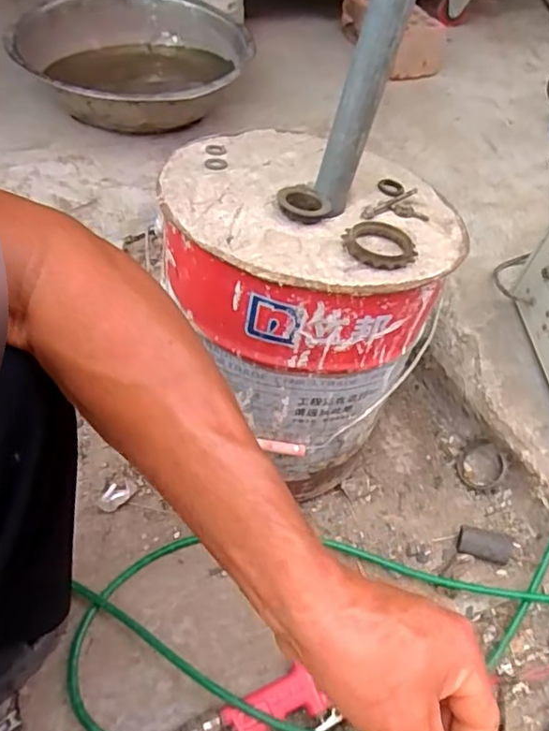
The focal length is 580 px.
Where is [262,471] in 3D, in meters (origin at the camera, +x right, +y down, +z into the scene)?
(-0.006, 0.053, 0.290)

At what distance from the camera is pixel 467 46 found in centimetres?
118.9

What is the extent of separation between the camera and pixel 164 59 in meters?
1.009

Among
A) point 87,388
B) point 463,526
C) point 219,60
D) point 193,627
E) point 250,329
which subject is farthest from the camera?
point 219,60

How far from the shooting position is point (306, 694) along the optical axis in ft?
1.776

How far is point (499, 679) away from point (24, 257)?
598mm

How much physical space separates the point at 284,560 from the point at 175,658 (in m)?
0.359

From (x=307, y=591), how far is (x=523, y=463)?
1.621ft

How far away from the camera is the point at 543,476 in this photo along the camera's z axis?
2.202ft

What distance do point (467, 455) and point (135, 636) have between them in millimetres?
447

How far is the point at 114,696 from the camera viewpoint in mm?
554

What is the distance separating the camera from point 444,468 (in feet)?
2.432

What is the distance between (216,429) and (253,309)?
0.199m

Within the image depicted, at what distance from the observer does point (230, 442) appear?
0.297 m

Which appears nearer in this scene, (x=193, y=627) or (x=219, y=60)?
(x=193, y=627)

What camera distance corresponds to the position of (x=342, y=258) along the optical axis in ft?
1.561

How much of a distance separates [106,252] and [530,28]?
1.388 m

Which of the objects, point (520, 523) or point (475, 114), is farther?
point (475, 114)

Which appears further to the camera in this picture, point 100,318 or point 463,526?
point 463,526

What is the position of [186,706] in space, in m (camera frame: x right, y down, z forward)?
(-0.082, 0.321, 0.547)

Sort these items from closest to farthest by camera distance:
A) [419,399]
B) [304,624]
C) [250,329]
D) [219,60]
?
[304,624] → [250,329] → [419,399] → [219,60]

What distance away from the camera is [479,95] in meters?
1.071

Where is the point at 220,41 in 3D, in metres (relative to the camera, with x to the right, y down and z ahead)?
(-0.093, -0.561, 0.994)
